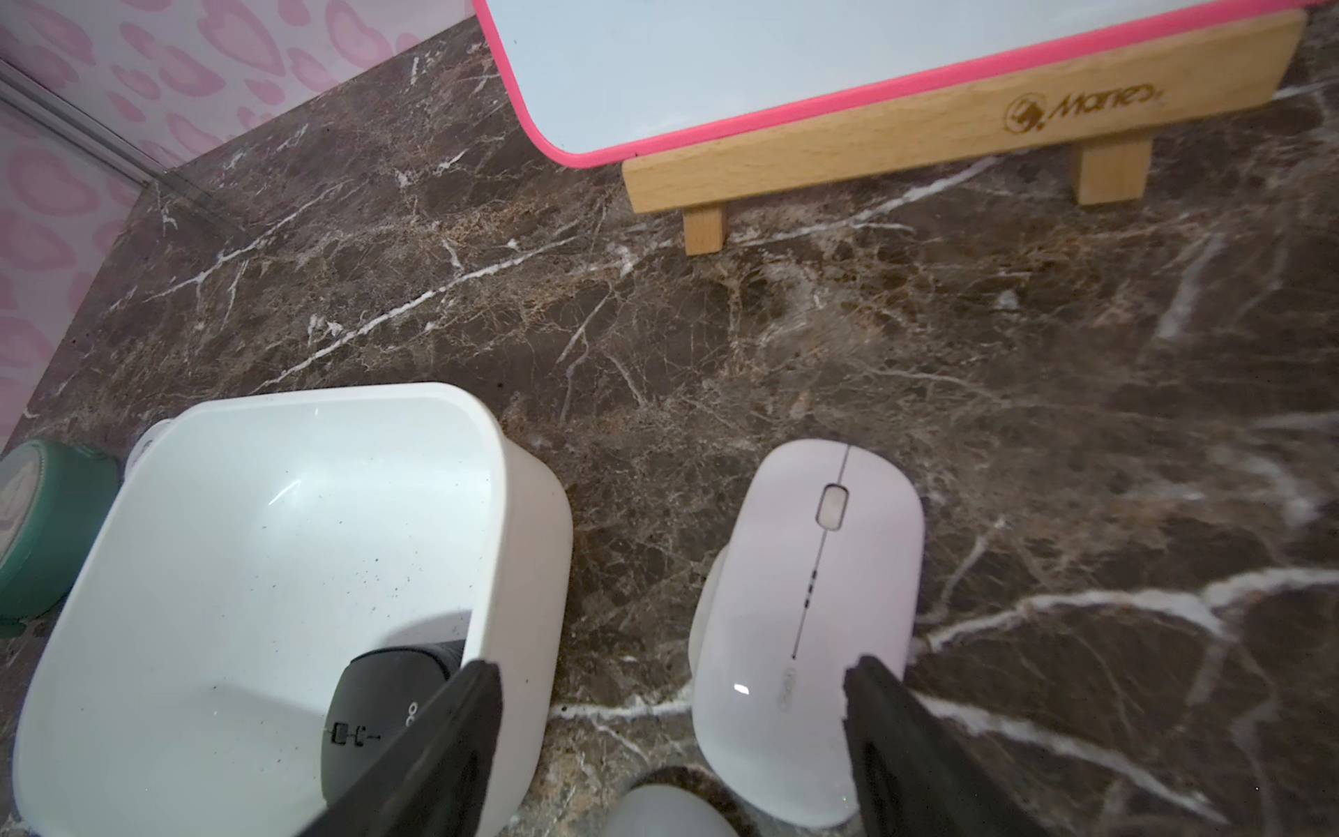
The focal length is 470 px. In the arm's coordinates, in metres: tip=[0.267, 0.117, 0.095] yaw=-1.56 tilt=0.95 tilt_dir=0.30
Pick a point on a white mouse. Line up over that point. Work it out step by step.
White mouse: pixel (806, 602)
Going straight down, the gripper lands at: (733, 677)
Offset right in the picture ≈ 0.023 m
Offset up in the picture ≈ 0.019 m
Picture right, in the arm's axes = (cos(yaw), sin(yaw)) = (cos(-1.56), sin(-1.56)) = (0.011, -1.000)
Picture up, in the arm's axes = (-sin(yaw), cos(yaw)) = (1.000, 0.011)
Move = offset right · picture right + offset up · picture up = 0.023 · (0.011, -1.000) + 0.019 · (1.000, 0.011) = (0.019, -0.023) m
Goal = tip + move = (0.267, 0.117) + (0.019, -0.023) = (0.286, 0.094) m
Length of the move = √(0.019² + (-0.023)²) = 0.030 m
Lined up to begin with (within 0.02 m)? 0.030 ≥ 0.02, so no
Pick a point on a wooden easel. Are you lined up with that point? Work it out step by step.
Wooden easel: pixel (1099, 100)
Going straight down, the gripper lands at: (733, 677)
Offset right in the picture ≈ 0.123 m
Offset up in the picture ≈ 0.143 m
Picture right, in the arm's axes = (cos(yaw), sin(yaw)) = (cos(-1.56), sin(-1.56)) = (0.011, -1.000)
Picture up, in the arm's axes = (-sin(yaw), cos(yaw)) = (1.000, 0.011)
Move = offset right · picture right + offset up · picture up = 0.123 · (0.011, -1.000) + 0.143 · (1.000, 0.011) = (0.144, -0.121) m
Goal = tip + move = (0.267, 0.117) + (0.144, -0.121) = (0.411, -0.004) m
Length of the move = √(0.144² + (-0.121)²) = 0.188 m
Lined up (within 0.02 m)? 0.188 ≥ 0.02, so no
